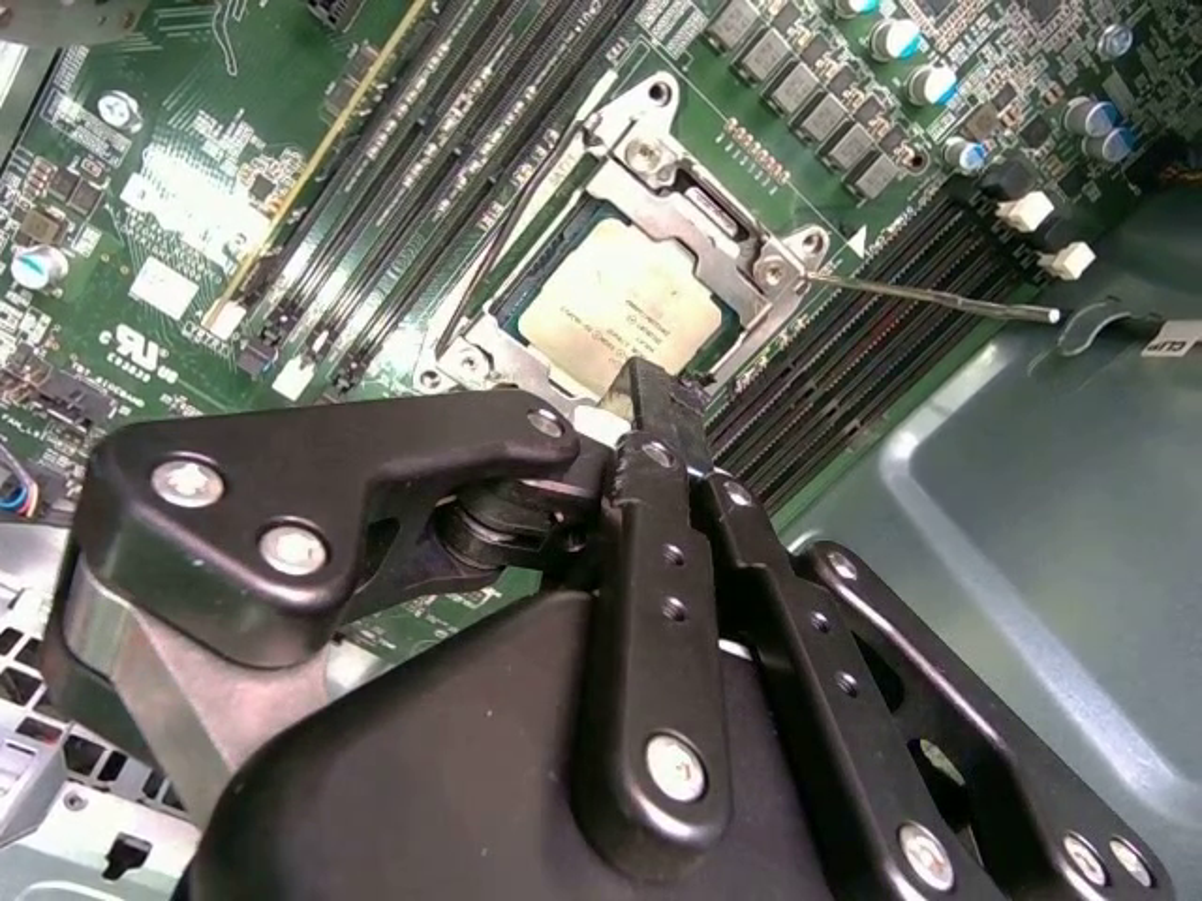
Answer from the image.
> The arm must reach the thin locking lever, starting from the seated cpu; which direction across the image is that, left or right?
right
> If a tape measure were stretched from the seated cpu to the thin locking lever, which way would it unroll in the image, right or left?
right
